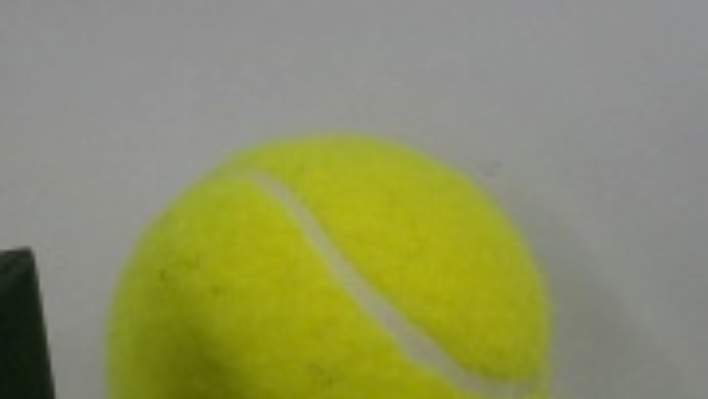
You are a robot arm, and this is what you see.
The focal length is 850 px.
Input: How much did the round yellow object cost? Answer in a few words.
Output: Can't tell from the photo.
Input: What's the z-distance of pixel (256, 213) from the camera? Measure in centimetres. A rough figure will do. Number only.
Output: 11
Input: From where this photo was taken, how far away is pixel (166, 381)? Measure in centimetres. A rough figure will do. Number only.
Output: 11
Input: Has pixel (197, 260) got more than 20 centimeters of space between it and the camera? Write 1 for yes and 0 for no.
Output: 0
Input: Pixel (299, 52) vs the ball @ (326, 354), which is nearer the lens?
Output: ball @ (326, 354)
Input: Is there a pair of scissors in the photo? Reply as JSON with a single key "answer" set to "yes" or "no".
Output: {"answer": "no"}
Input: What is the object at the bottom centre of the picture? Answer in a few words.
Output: A tennis ball.
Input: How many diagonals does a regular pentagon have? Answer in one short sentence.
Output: A regular pentagon has five diagonals.
